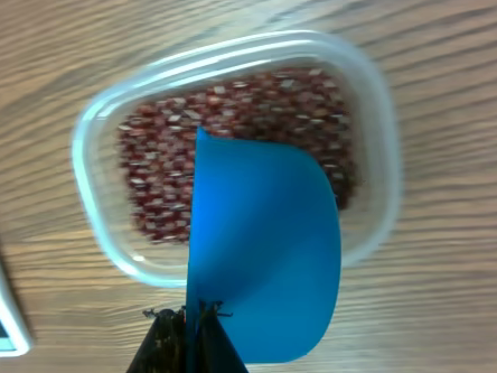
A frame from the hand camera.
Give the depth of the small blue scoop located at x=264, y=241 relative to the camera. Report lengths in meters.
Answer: 0.100 m
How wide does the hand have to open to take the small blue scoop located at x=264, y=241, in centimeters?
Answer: 4.4 cm
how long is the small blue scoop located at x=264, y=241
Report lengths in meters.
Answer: 0.070 m
